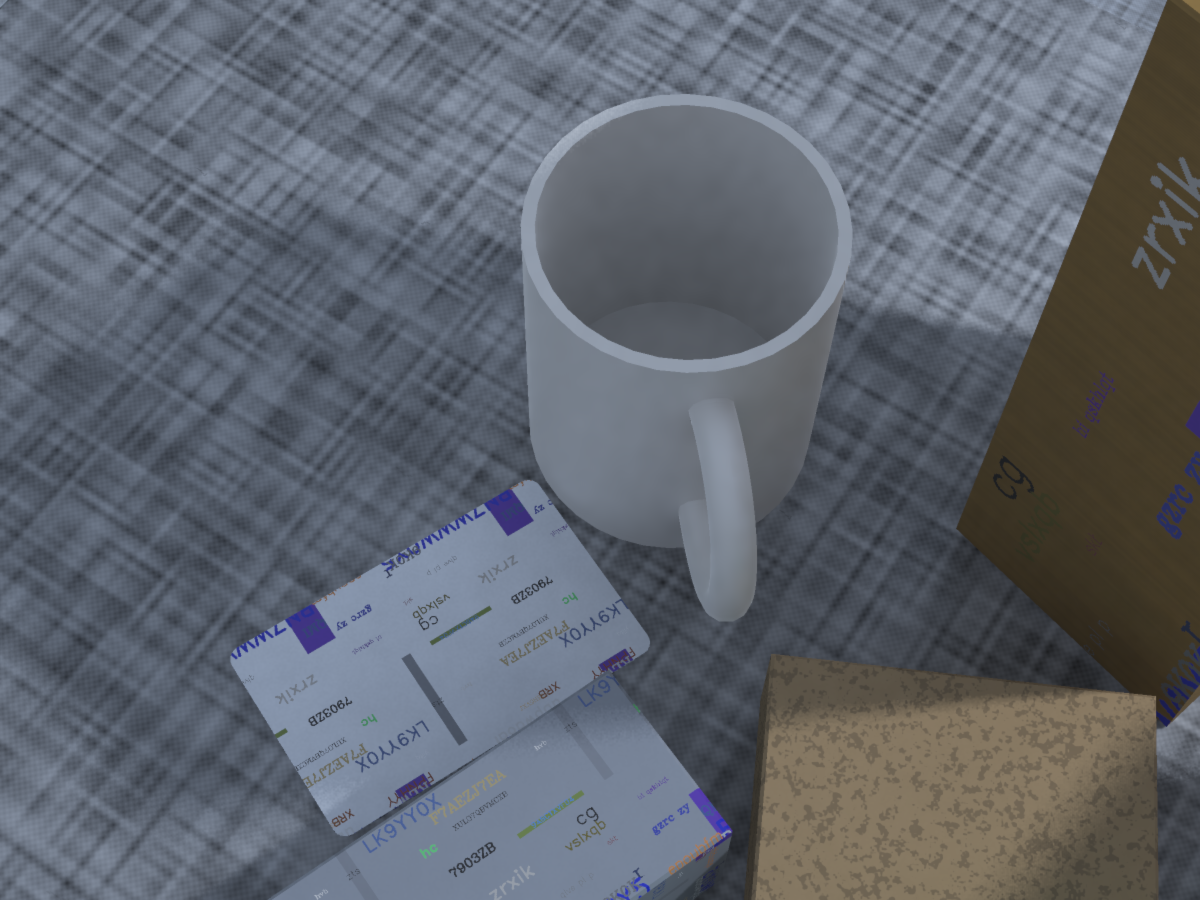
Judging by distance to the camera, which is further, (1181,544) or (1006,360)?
(1006,360)

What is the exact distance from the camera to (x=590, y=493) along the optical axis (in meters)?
0.474

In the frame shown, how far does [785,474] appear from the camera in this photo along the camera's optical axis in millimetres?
478

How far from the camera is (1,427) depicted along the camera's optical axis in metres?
0.500

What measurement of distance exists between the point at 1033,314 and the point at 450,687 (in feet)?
0.590

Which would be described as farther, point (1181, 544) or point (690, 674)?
point (690, 674)

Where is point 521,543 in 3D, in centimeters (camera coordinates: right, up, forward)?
(-1.9, -2.3, 48.6)

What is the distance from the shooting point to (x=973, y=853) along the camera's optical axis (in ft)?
1.382

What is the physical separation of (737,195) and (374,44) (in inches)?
5.56

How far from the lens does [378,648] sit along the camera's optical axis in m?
0.473

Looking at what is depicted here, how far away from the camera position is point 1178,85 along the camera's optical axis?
12.78 inches

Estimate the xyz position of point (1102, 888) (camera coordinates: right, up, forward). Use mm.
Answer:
(105, -92, 418)

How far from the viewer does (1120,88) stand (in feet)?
1.810

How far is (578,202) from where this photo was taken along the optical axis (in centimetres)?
45.7

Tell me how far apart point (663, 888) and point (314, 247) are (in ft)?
0.660

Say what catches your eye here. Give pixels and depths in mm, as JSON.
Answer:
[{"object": "mug", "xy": [681, 279], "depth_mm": 504}]

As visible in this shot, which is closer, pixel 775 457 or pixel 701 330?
pixel 775 457

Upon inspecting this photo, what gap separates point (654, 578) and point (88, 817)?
14.2cm
